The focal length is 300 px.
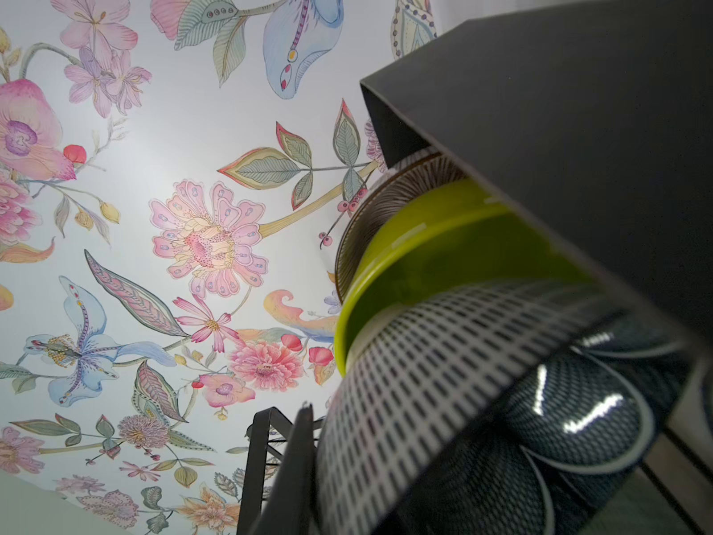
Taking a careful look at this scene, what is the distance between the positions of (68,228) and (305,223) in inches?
10.66

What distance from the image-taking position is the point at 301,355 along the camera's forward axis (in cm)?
46.9

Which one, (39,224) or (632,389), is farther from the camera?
(39,224)

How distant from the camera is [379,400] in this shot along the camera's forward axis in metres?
0.07

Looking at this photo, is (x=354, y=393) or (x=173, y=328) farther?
(x=173, y=328)

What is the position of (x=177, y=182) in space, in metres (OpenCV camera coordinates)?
(-0.195, -0.087, 0.302)

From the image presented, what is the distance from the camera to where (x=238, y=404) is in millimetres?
513

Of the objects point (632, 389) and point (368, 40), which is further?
point (368, 40)

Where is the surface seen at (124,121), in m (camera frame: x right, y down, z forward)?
(-0.226, -0.133, 0.263)

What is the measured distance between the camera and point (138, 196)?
30.3 cm

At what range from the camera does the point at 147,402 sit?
482 millimetres

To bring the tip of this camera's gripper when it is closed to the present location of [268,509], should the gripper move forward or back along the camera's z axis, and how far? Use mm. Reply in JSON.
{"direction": "back", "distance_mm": 37}

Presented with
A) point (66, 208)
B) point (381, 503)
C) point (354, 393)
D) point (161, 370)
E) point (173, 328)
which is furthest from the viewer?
point (161, 370)

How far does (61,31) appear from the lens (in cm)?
21.8

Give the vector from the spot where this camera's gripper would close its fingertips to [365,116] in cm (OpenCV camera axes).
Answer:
(1.9, -18.8, 20.1)

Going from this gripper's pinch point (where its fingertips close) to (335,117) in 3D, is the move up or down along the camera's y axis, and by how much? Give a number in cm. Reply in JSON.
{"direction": "up", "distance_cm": 18.7}

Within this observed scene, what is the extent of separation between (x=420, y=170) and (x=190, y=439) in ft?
2.14

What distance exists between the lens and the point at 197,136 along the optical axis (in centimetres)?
28.2

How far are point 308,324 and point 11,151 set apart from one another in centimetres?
37.4

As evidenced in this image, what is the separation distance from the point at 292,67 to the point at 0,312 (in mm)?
481

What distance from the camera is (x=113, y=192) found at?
0.29 metres

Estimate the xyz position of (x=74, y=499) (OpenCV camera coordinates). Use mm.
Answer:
(-623, 479, 615)

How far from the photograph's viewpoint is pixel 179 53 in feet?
0.80

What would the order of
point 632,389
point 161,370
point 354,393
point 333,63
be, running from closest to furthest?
point 354,393 → point 632,389 → point 333,63 → point 161,370

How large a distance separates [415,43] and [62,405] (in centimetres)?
70.5

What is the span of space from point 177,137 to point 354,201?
195 millimetres

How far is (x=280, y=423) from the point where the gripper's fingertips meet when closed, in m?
0.21
